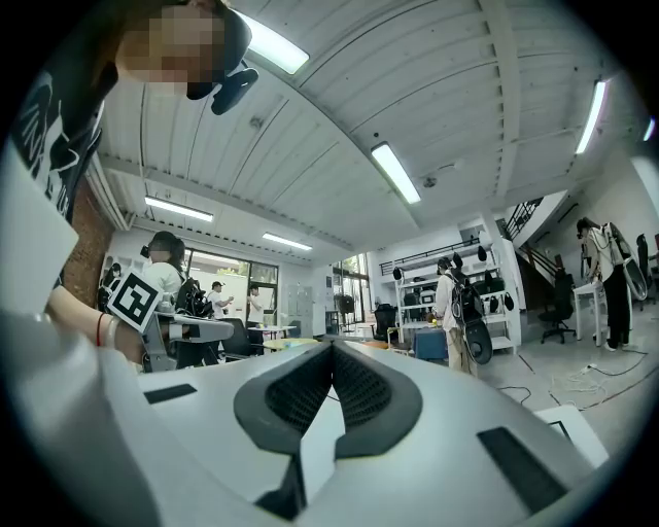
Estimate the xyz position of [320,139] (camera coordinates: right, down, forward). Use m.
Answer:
(-0.134, -1.473, 1.508)

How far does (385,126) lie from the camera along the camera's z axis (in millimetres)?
1339

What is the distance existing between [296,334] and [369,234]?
321.7 cm

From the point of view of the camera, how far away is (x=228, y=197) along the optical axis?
7.143ft

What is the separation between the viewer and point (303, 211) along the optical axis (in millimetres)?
2878

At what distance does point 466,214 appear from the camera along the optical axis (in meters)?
2.574

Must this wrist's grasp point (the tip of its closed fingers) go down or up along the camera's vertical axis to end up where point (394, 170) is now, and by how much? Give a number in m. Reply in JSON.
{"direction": "up", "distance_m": 1.164}

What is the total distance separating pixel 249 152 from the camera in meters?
1.552

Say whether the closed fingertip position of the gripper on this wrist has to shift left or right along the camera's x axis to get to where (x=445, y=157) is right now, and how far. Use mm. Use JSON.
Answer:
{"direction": "right", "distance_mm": 1603}

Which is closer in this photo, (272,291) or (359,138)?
(359,138)

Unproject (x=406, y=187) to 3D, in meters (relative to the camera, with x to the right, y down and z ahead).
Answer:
(0.988, -1.045, 1.831)

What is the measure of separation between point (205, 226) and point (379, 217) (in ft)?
13.126

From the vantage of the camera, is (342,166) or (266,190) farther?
(266,190)

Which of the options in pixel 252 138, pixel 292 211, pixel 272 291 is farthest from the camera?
pixel 272 291

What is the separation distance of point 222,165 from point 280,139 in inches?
36.40

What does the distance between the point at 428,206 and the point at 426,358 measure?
9.041 feet

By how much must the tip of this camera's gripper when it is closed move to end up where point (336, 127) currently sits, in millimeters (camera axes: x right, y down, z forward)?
(44, -1385, 1086)

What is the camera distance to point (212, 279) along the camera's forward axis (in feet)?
11.523

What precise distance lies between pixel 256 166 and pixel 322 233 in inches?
85.74

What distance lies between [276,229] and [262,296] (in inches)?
86.44

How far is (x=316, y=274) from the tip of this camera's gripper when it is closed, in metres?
5.234

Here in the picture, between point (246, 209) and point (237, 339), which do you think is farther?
point (246, 209)

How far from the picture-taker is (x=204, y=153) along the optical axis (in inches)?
55.13

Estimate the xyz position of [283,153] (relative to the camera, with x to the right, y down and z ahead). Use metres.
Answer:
(-0.610, -1.409, 1.653)

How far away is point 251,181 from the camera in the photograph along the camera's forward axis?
2018mm

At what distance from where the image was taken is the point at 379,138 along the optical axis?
1497 mm

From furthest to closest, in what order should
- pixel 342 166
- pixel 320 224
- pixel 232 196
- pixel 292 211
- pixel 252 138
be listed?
pixel 320 224, pixel 292 211, pixel 232 196, pixel 342 166, pixel 252 138
